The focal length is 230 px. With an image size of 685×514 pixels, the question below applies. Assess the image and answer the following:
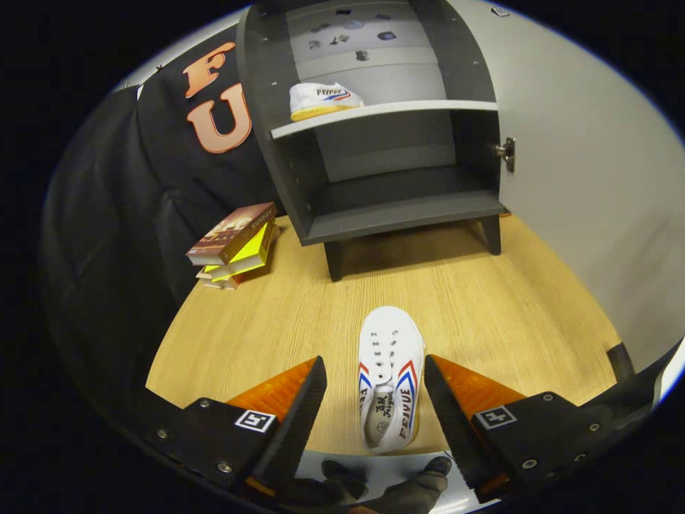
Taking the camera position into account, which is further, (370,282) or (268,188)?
(268,188)

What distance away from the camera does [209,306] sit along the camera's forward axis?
0.483 metres

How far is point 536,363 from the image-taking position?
0.194 m

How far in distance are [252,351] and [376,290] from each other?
0.247 m

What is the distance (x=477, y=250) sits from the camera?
0.395 meters

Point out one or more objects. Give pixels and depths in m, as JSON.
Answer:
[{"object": "wooden tabletop", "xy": [498, 314], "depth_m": 0.277}, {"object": "dark grey shoe cabinet", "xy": [377, 207], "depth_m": 0.385}, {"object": "white sneaker", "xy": [388, 375], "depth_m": 0.223}]

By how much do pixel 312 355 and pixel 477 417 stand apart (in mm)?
294

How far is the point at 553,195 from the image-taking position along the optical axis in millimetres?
162

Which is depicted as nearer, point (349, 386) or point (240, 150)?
point (349, 386)

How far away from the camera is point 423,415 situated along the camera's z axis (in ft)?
0.651

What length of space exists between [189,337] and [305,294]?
308mm

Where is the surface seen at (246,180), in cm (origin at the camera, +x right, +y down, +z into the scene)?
(-34.3, -30.2, 73.2)

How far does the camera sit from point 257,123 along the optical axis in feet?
0.819

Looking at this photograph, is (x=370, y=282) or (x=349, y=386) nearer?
(x=349, y=386)

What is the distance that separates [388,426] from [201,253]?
0.513 m

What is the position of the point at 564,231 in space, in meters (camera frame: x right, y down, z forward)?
(0.222, -0.034, 0.156)

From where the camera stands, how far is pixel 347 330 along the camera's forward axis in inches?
13.30

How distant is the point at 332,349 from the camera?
318mm
